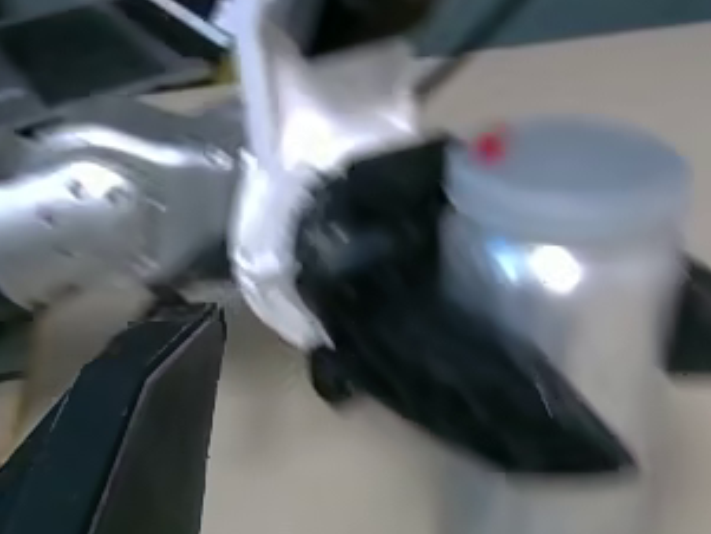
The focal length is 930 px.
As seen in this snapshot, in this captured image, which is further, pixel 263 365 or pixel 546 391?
pixel 263 365

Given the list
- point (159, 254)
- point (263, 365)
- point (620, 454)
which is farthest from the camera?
point (263, 365)

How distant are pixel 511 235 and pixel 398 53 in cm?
8.1

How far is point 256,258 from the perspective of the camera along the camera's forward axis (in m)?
0.243

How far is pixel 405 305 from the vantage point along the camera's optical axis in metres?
0.197

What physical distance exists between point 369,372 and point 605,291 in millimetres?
54

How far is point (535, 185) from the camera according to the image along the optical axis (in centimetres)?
17.6

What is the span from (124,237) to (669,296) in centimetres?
16.7

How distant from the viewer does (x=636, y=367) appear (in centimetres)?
18.9

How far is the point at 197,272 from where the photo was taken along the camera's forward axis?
298 mm

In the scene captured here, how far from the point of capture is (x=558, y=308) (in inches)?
6.96

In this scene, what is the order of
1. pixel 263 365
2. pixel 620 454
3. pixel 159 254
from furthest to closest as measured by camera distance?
pixel 263 365, pixel 159 254, pixel 620 454

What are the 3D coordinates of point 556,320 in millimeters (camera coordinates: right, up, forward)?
(39, -10, 178)

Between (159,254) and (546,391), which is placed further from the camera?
(159,254)

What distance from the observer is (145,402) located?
98mm

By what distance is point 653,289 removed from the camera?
18.1 centimetres

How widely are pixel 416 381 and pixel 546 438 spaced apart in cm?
3.0

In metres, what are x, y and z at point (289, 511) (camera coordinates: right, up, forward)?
(-0.027, -0.097, 0.368)

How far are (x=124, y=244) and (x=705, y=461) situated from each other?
0.798ft

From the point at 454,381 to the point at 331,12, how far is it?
8.6 centimetres

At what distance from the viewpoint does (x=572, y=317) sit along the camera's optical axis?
0.177 metres

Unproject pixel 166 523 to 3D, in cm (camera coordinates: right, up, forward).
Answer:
(-2.0, -2.8, 10.0)
